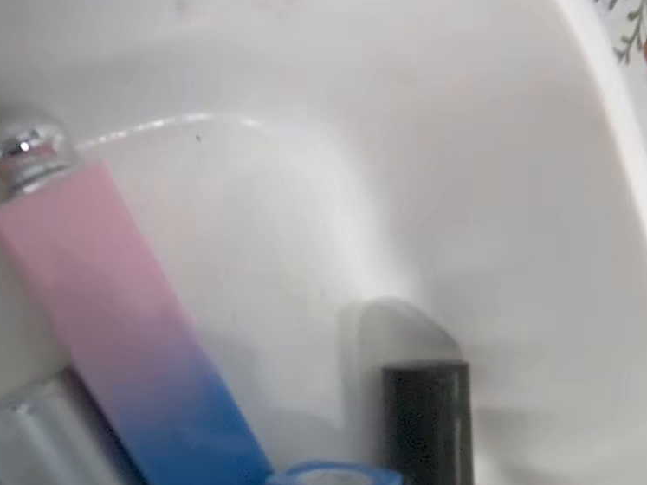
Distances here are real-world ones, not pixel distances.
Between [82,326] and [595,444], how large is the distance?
0.092m

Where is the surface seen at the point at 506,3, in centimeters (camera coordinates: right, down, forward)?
(2.6, -3.0, 8.5)

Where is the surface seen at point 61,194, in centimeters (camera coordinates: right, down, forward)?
(-3.9, -0.6, 9.1)

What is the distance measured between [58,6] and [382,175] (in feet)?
0.200

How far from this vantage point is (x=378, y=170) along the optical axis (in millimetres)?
121

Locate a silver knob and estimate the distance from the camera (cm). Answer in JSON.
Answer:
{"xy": [23, 145], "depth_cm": 9.1}

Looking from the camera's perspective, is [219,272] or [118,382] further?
[219,272]

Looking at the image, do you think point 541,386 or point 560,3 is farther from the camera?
point 541,386

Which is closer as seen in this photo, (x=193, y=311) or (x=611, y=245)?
(x=611, y=245)

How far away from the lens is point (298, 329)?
0.123 meters

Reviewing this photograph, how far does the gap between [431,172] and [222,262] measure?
44 mm

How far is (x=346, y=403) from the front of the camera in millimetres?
125

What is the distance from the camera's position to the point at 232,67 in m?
0.111

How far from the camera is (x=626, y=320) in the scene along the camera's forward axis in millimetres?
88

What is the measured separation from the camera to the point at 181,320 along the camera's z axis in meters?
0.098

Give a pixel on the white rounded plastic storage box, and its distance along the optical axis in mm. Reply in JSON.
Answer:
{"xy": [646, 196], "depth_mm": 82}

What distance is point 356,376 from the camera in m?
0.126

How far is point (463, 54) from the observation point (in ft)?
0.305

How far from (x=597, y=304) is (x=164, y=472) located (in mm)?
75
